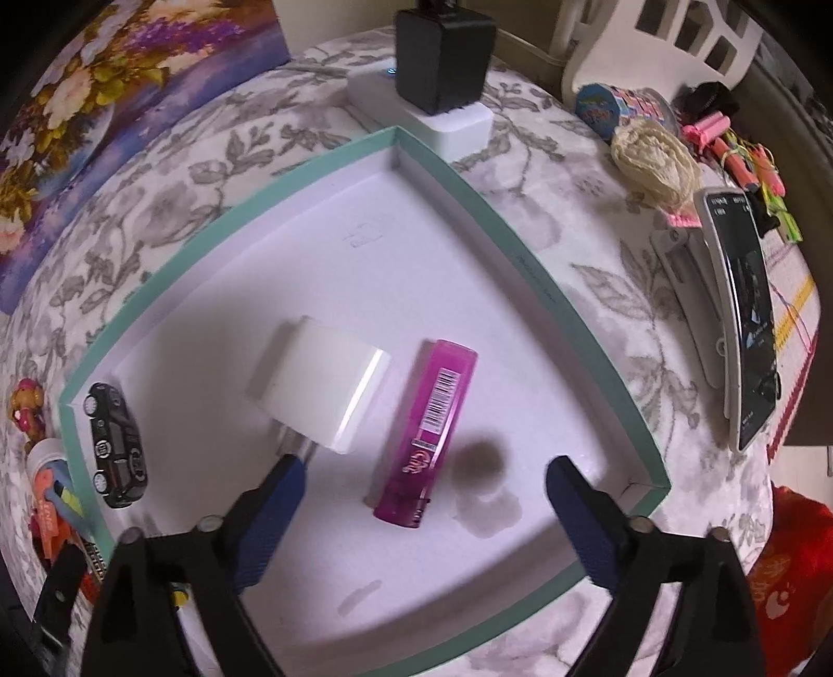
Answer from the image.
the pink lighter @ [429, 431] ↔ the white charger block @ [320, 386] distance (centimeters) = 4.7
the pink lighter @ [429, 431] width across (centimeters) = 2.0
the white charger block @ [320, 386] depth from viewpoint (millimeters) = 115
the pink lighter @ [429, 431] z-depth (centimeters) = 12.8
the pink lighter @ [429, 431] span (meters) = 0.080
